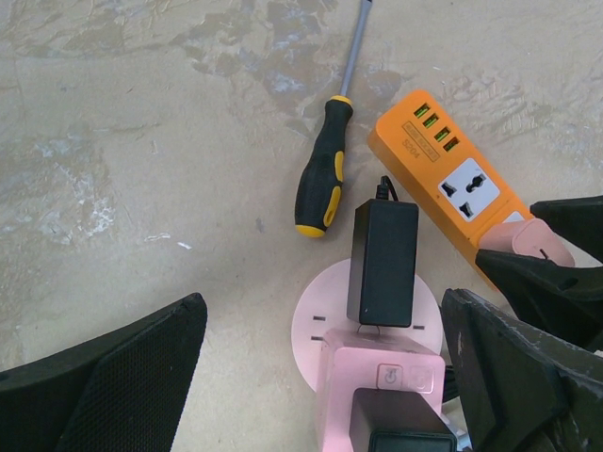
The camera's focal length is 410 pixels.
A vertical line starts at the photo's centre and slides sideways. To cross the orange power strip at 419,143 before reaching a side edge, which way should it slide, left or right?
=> right
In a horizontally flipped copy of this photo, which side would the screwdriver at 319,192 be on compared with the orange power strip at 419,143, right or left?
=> right
